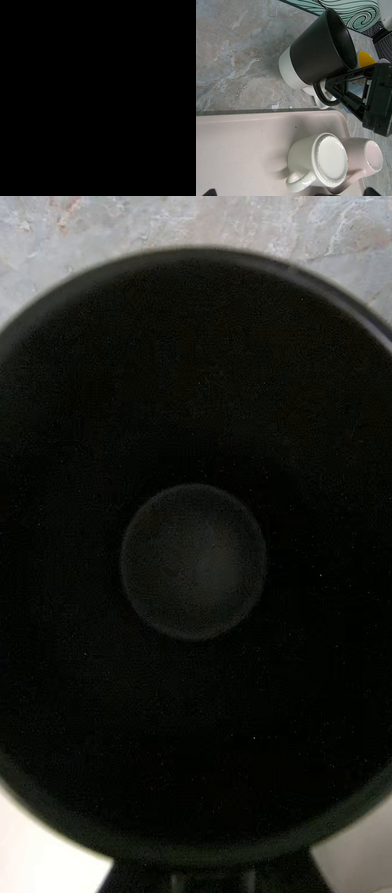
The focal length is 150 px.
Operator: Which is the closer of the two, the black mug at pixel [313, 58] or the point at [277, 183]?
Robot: I'd say the black mug at pixel [313, 58].
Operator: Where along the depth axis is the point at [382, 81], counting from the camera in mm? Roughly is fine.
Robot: Close to 155 mm.
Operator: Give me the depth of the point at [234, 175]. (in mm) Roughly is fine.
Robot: I'd estimate 238 mm.
